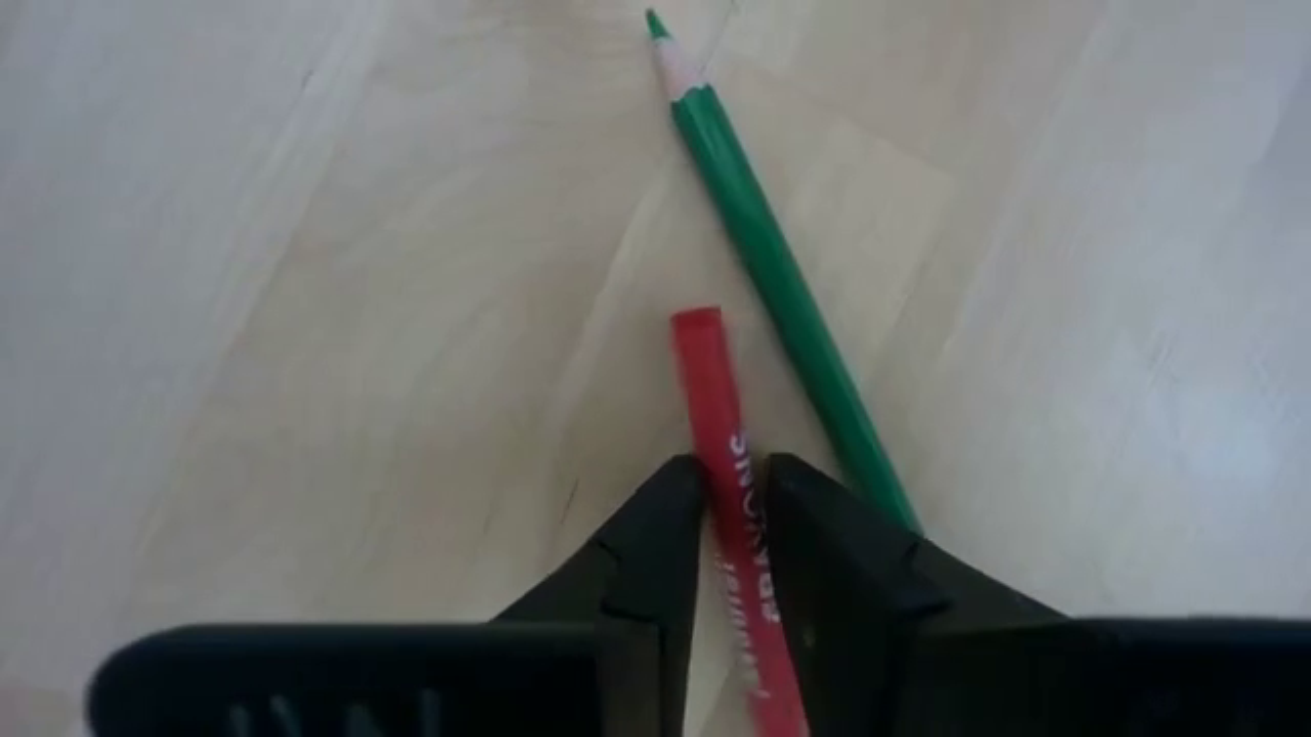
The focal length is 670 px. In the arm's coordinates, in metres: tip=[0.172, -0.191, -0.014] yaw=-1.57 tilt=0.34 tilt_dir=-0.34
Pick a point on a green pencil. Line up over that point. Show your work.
Green pencil: at (703, 123)
Spot straight below the gripper: (722, 490)
Offset right in the image: about -0.004 m
Offset up in the image: about 0.058 m
Image right, in the arm's axes = (cos(yaw), sin(yaw)) = (cos(-1.57), sin(-1.57)) = (0.001, -1.000)
Image up, in the arm's axes = (-sin(yaw), cos(yaw)) = (1.000, 0.001)
Move = offset right * image right + offset up * image up = -0.004 * (0.001, -1.000) + 0.058 * (1.000, 0.001) = (0.058, 0.004) m
Goal = tip + move = (0.172, -0.191) + (0.058, 0.004) = (0.230, -0.187) m
Length of the move = sqrt(0.058^2 + 0.004^2) = 0.058 m
Lined up already (within 0.02 m)? 0.058 >= 0.02, so no
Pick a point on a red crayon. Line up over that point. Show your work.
Red crayon: at (699, 326)
Spot straight below the gripper: (722, 490)
Offset right in the image: about -0.005 m
Offset up in the image: about 0.026 m
Image right, in the arm's axes = (cos(yaw), sin(yaw)) = (cos(-1.57), sin(-1.57)) = (0.001, -1.000)
Image up, in the arm's axes = (-sin(yaw), cos(yaw)) = (1.000, 0.001)
Move = offset right * image right + offset up * image up = -0.005 * (0.001, -1.000) + 0.026 * (1.000, 0.001) = (0.026, 0.005) m
Goal = tip + move = (0.172, -0.191) + (0.026, 0.005) = (0.198, -0.186) m
Length of the move = sqrt(0.026^2 + 0.005^2) = 0.026 m
Lined up already (within 0.02 m)? 0.026 >= 0.02, so no
